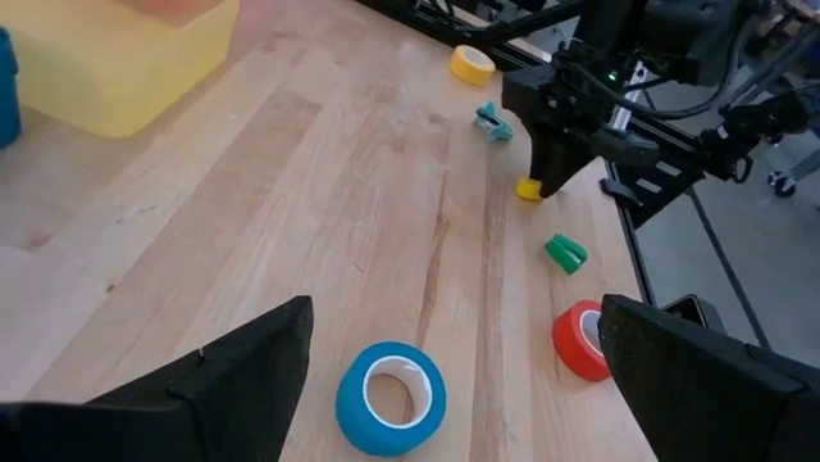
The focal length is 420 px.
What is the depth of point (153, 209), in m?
0.277
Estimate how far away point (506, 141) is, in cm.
51.5
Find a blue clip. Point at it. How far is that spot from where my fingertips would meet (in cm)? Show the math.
Where the fingertips would meet: pixel (451, 308), depth ≈ 11.0 cm
Blue clip: pixel (488, 119), depth ≈ 50.4 cm
Forward = object depth - fingertip depth = 50.4 - 11.0 = 39.4 cm
Right of the fingertips ≈ 8.2 cm
Down from the fingertips ≈ -16.0 cm
Distance = √(forward² + right² + down²) = √(39.4² + 8.2² + (-16.0)²) = 43.3 cm
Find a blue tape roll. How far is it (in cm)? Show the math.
Location: (382, 438)
Opposite edges: (348, 371), (433, 431)
Size in pixels = √((433 - 348)² + (431 - 371)²) = 104 px
Real size ≈ 5.8 cm
Depth = focal length · real size / size in pixels = 420 · 5.8 / 104 = 23.4 cm
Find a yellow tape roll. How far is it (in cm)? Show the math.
Location: (470, 63)
Opposite edges: (452, 56), (491, 75)
Size in pixels = √((491 - 452)² + (75 - 56)²) = 43 px
Real size ≈ 6.0 cm
Depth = focal length · real size / size in pixels = 420 · 6.0 / 43 = 58.6 cm
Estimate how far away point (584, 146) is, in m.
0.377
